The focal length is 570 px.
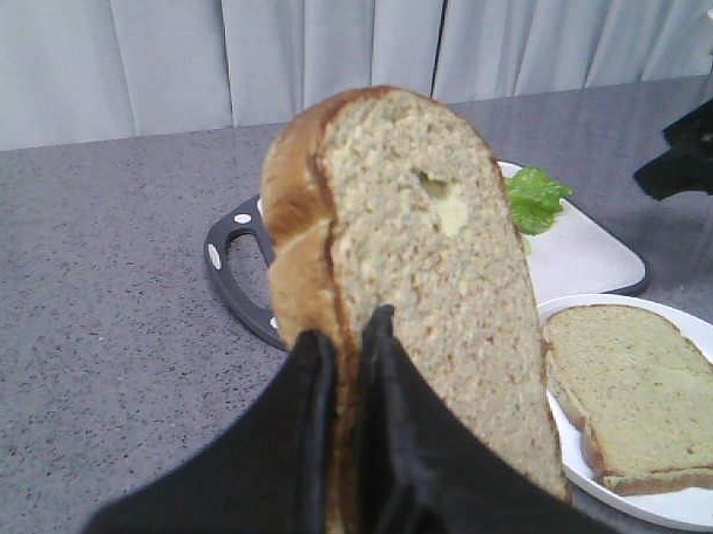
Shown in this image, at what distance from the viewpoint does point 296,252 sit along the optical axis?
126 mm

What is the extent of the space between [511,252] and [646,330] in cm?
28.1

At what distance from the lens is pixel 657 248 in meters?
0.534

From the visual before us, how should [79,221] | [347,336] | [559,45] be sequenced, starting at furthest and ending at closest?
[559,45], [79,221], [347,336]

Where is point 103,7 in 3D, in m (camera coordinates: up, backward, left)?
(0.271, -0.593, 0.263)

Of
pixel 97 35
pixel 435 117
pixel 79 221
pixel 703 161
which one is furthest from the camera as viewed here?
pixel 97 35

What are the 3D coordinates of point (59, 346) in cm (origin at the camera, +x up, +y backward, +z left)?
(-5.5, -40.7, 20.8)

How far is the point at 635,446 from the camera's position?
1.086ft

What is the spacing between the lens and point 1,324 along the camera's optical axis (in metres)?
0.422

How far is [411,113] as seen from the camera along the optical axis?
0.499 ft

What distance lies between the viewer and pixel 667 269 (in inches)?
20.05

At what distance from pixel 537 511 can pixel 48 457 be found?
0.346 m

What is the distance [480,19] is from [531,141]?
0.611ft

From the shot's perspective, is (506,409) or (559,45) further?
(559,45)

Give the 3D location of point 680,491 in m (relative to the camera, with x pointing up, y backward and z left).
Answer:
(-0.125, -0.329, -0.181)

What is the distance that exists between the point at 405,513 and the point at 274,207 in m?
0.077

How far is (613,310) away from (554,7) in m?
0.536

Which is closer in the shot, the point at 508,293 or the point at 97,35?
the point at 508,293

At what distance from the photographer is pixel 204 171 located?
622mm

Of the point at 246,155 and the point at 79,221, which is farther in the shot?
the point at 246,155

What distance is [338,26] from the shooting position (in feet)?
2.300

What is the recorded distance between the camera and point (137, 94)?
0.658m

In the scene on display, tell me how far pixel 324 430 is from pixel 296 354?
0.064ft
